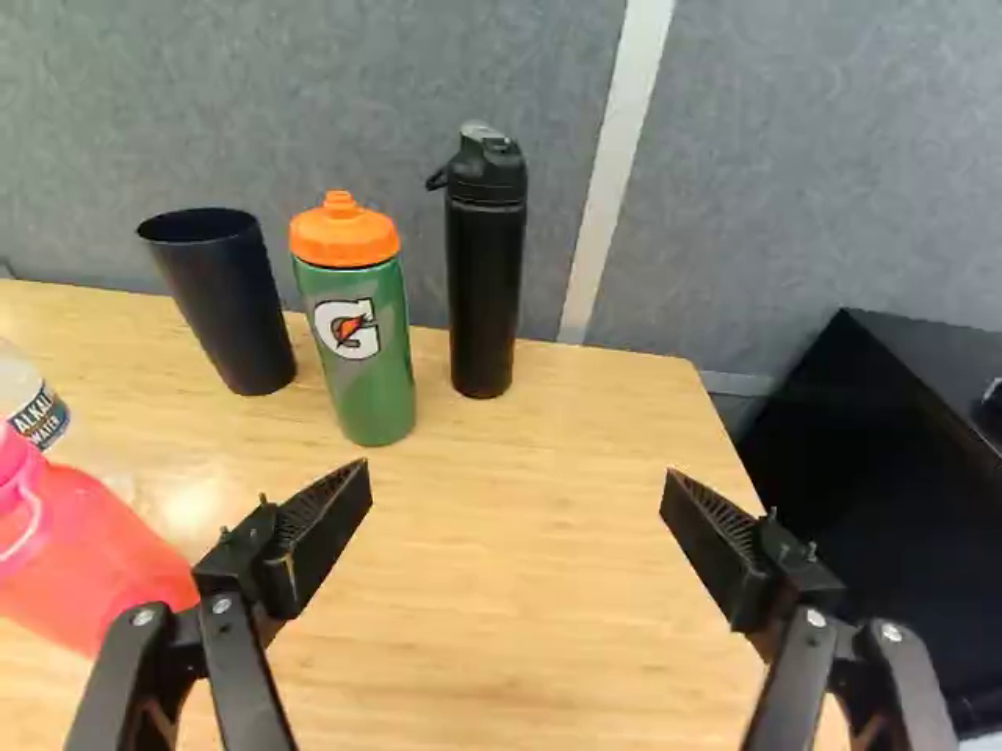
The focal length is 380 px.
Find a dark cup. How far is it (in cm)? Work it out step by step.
Position in the image: (240, 302)
Opposite edges: (186, 319), (271, 272)
Size in pixels = √((271 - 186)² + (319 - 272)²) = 97 px
Actual size ≈ 8.4 cm
Depth = focal length × actual size / size in pixels = 380 × 8.4 / 97 = 32.9 cm
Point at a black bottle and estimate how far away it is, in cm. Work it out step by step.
Position in the image: (484, 280)
Opposite edges: (476, 122), (476, 398)
Size in pixels = 398 - 122 = 276 px
Actual size ≈ 25.6 cm
Depth = focal length × actual size / size in pixels = 380 × 25.6 / 276 = 35.2 cm
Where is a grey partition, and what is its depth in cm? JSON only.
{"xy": [800, 174], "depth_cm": 40.7}
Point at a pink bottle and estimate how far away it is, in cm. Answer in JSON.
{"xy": [88, 556], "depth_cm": 17.1}
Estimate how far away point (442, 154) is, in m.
0.414
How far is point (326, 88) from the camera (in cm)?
38.0
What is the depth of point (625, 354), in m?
0.535
